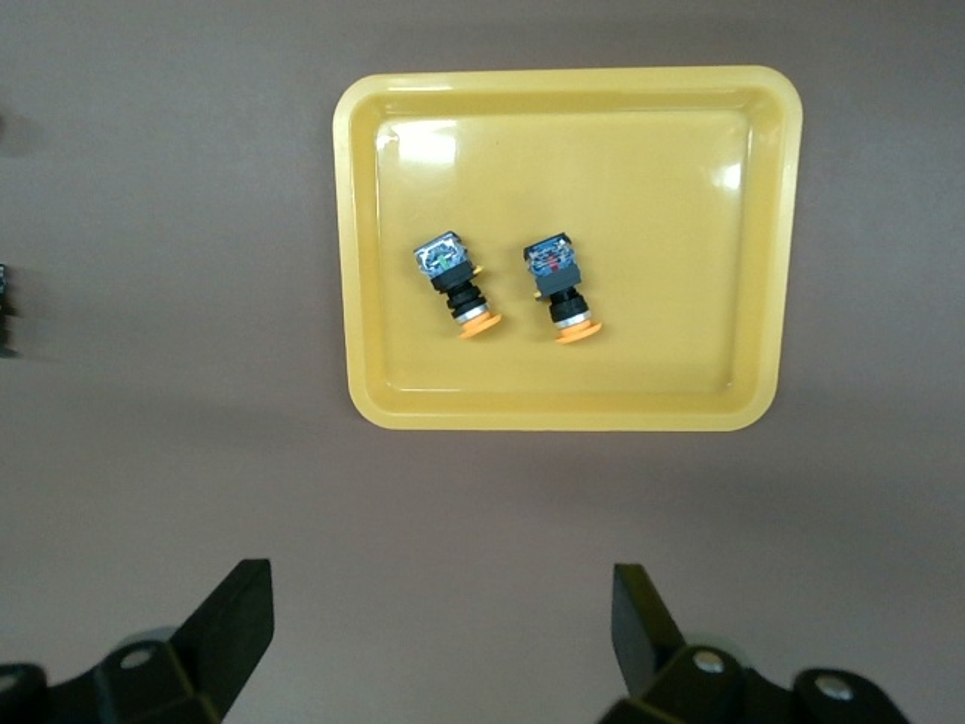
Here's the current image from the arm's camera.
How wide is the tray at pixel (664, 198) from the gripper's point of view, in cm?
33.5
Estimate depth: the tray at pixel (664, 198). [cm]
44.6
